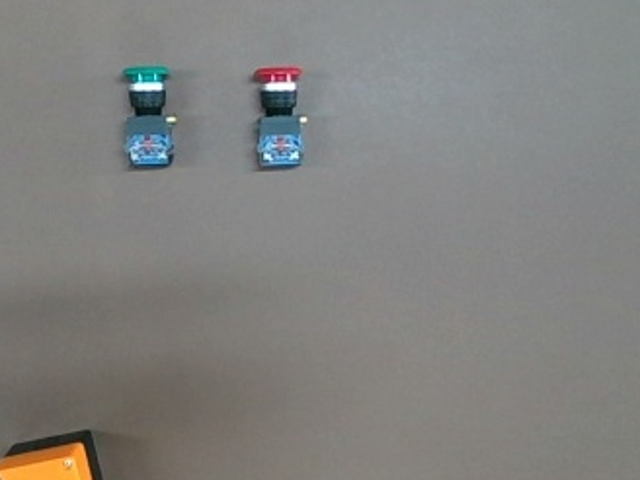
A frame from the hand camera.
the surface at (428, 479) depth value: 66.6 cm
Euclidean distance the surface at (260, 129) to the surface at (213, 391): 22.6 cm
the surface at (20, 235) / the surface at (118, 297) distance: 9.7 cm
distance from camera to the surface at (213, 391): 64.3 cm
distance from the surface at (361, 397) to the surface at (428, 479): 9.5 cm
